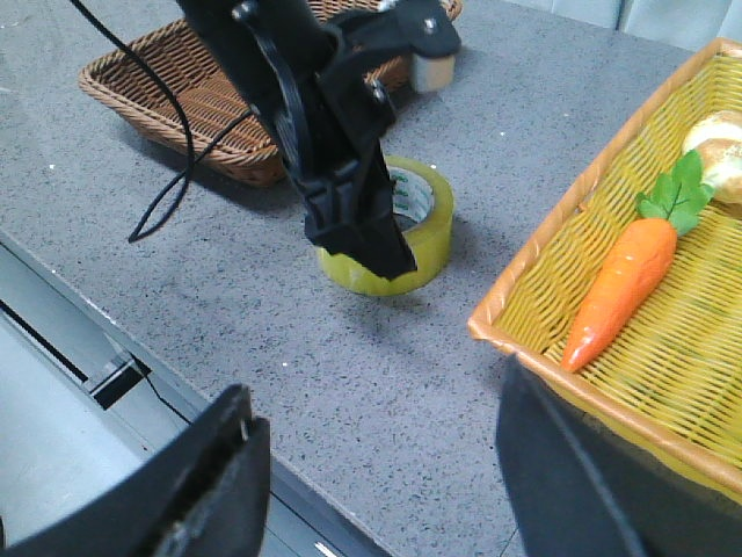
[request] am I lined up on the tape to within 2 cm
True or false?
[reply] False.
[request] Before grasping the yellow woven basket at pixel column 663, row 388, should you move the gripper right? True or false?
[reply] True.
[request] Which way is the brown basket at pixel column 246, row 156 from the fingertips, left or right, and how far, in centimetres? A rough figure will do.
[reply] left: 10
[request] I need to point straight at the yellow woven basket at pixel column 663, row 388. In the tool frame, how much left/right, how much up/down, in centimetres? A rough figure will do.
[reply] right: 18, then down: 13
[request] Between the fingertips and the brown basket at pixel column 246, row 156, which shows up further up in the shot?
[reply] The brown basket at pixel column 246, row 156.
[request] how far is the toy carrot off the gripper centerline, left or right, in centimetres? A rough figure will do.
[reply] right: 18
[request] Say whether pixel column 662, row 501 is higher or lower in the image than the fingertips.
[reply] Lower.
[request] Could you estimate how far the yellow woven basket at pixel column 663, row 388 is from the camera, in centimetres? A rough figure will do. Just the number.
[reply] 36
